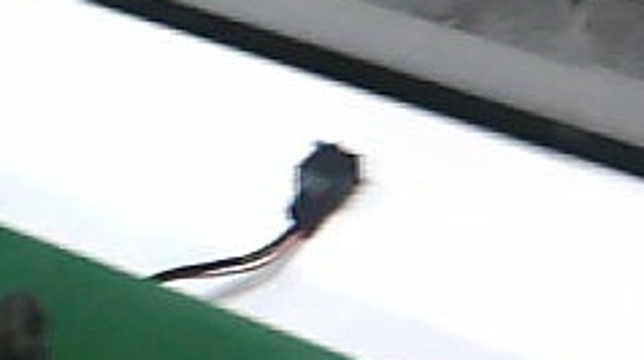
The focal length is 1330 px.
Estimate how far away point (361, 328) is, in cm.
47.0
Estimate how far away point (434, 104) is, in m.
0.568
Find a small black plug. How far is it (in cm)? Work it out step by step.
Pixel: (328, 171)
Opposite edges: (292, 220), (348, 153)
Apparent size = sqrt((348 - 292)**2 + (220 - 153)**2) = 87 px
Physical size ~ 3.6 cm
Distance from the camera = focal length * physical size / apparent size = 1330 * 3.6 / 87 = 55.0 cm
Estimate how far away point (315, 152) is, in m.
0.523
